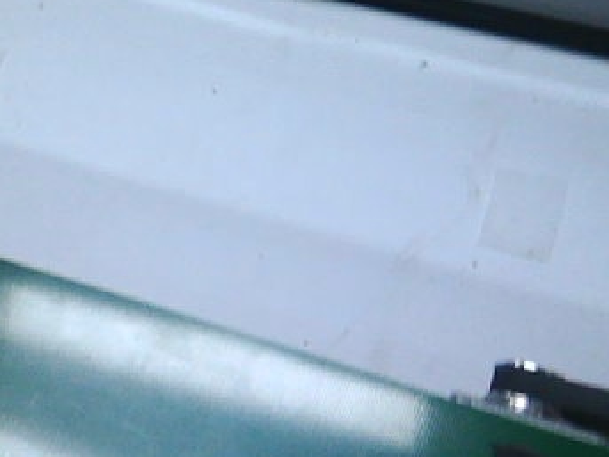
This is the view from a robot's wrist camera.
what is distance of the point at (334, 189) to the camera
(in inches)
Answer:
15.3 in
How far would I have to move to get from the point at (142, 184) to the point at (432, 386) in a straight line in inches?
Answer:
6.2 in
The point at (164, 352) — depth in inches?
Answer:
11.3 in
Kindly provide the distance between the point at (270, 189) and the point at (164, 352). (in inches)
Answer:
4.9 in
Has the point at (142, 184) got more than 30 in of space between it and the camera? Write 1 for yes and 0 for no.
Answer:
0
